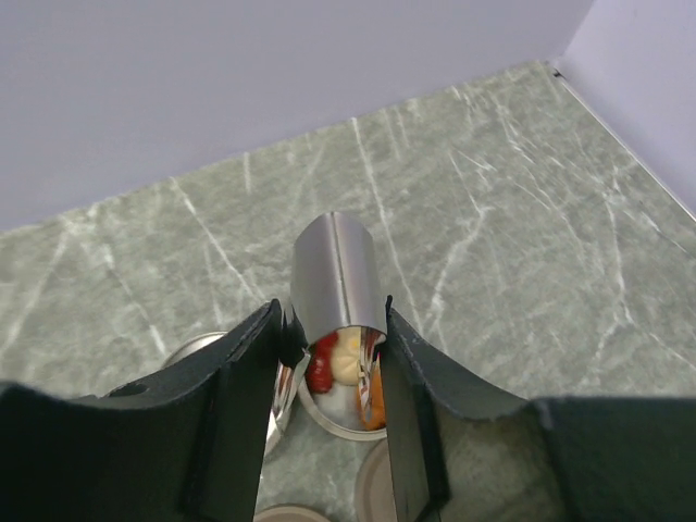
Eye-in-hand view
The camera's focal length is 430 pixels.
The spot at pixel (644, 154): how much farther than the spot at pixel (655, 381) (millimeters)? Just the number.
169
Need the closer of the spot at pixel (91, 314) and the spot at pixel (363, 84) to the camera.
spot at pixel (91, 314)
Tell me the distance from the camera to the spot at pixel (430, 317). Answer in millimeters. Just the number.
445
What's the distance to the spot at pixel (476, 168) from the camera position (millimeters)? Just the number.
542
Where along the depth axis is the spot at pixel (317, 183), counting from the camera (millimeters)? Just the number.
508
